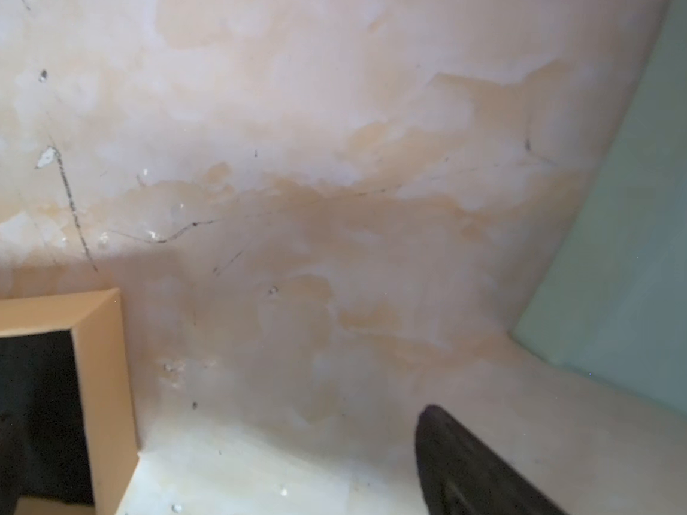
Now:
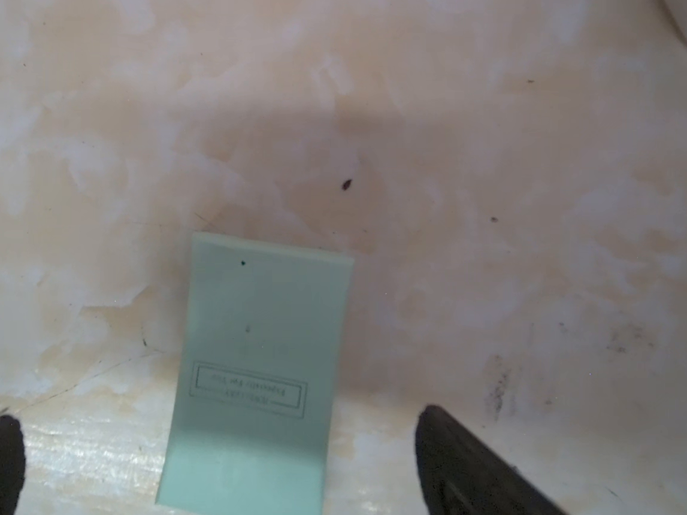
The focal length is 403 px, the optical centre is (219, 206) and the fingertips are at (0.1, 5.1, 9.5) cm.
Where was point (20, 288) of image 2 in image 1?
[341, 27]
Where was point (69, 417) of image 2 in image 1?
[379, 229]
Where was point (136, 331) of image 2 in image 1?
[517, 125]
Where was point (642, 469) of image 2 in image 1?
out of view
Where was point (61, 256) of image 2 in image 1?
out of view
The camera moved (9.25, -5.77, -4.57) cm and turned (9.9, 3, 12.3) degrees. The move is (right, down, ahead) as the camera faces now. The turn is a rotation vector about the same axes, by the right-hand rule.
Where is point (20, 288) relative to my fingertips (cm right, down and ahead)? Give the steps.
In image 1: (341, 27)
Lens distortion: small
With the camera's turn undone = (341, 27) rotated by (-9.9, -3, -12.3) degrees = (281, 89)
Disparity in x = 281 - 20 = 261 px
Pixels from centre = 281 - 219 = 62 px
Depth = (focal length * move right - pixels from centre * move ahead) / disparity = (403 * 9.25 - 62 * (-4.57)) / 261 = (3727.75 - (-283.34)) / 261 = 4011.09 / 261 = 15.4 cm
Right of the camera ≈ -7.6 cm
Down from the camera ≈ 2.9 cm
From the fingertips = (right, down, depth) - fingertips = (-7.6, 2.9, 15.4) - (0.1, 5.1, 9.5) = (-7.7, -2.2, 5.9) cm
Would the fingertips close on that exact spot? no
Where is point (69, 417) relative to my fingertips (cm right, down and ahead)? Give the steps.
In image 1: (379, 229)
Lens distortion: small
With the camera's turn undone = (379, 229) rotated by (-9.9, -3, -12.3) degrees = (366, 266)
Disparity in x = 366 - 69 = 297 px
Pixels from centre = 366 - 219 = 147 px
Depth = (focal length * move right - pixels from centre * move ahead) / disparity = (403 * 9.25 - 147 * (-4.57)) / 297 = (3727.75 - (-671.79)) / 297 = 4399.54 / 297 = 14.8 cm
Right of the camera ≈ -5.5 cm
Down from the camera ≈ 7.3 cm
From the fingertips = (right, down, depth) - fingertips = (-5.5, 7.3, 14.8) - (0.1, 5.1, 9.5) = (-5.6, 2.2, 5.3) cm
Would the fingertips close on that exact spot? no
